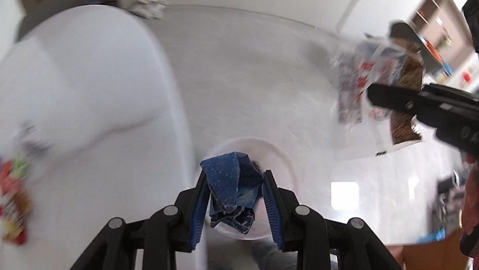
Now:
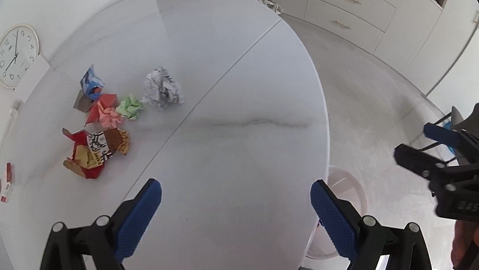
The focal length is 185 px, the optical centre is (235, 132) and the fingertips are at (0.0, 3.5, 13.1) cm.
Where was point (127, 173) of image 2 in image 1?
[46, 227]
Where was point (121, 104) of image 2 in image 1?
[14, 168]
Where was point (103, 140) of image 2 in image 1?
[13, 206]
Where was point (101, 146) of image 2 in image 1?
[13, 212]
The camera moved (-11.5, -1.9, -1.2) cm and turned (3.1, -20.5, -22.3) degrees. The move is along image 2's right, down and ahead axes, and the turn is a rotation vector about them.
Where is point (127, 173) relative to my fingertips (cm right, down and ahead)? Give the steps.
Same point in image 1: (46, 227)
Lens distortion: too large to triangulate
Depth by eye ≈ 23.2 cm
Right of the camera ≈ -15.8 cm
Down from the camera ≈ 6.0 cm
Offset = (right, down, depth) - fingertips = (-15.8, 6.0, 23.2) - (0.0, 3.5, 13.1) = (-15.8, 2.5, 10.1) cm
Between the fingers? no
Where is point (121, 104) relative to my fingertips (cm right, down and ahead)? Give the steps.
Same point in image 1: (14, 168)
Lens distortion: too large to triangulate
Depth by eye ≈ 25.4 cm
Right of the camera ≈ -18.3 cm
Down from the camera ≈ -4.5 cm
Offset = (right, down, depth) - fingertips = (-18.3, -4.5, 25.4) - (0.0, 3.5, 13.1) = (-18.3, -8.0, 12.3) cm
Between the fingers? no
